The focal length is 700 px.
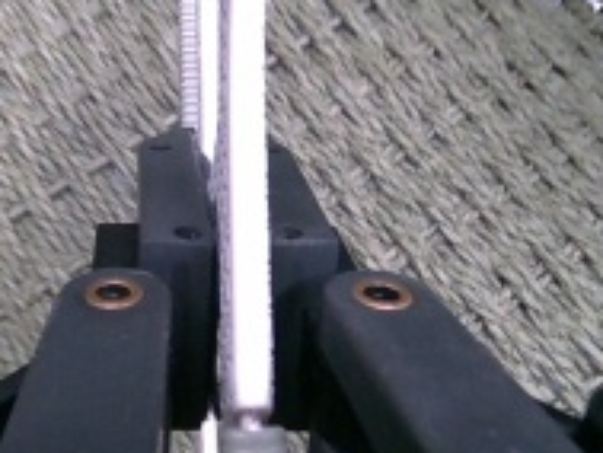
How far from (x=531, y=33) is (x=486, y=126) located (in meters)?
0.037

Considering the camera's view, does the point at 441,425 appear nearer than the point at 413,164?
Yes

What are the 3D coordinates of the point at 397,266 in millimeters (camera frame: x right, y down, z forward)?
(26, 11, 207)

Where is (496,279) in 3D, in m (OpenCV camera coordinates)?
(0.053, 0.015, 0.211)

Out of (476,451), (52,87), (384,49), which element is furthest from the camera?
(384,49)

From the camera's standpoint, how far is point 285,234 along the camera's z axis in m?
0.091

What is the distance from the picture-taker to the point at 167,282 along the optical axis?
84 millimetres

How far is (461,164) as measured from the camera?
21.9 cm

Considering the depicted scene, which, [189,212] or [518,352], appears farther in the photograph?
[518,352]

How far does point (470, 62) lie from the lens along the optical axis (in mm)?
229

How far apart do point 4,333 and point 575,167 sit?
174 mm

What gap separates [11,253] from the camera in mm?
191

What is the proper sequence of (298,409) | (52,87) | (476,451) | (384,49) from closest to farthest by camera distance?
1. (476,451)
2. (298,409)
3. (52,87)
4. (384,49)

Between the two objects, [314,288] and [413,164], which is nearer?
[314,288]

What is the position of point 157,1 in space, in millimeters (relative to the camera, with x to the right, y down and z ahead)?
(-47, -74, 220)

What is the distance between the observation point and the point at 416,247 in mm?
210

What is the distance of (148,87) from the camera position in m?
0.211

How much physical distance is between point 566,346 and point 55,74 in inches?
6.64

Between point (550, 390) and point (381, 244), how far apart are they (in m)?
0.058

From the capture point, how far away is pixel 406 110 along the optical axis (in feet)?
0.727

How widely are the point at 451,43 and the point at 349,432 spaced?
0.177m

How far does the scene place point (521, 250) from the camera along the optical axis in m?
0.214

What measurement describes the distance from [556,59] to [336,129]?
0.244ft
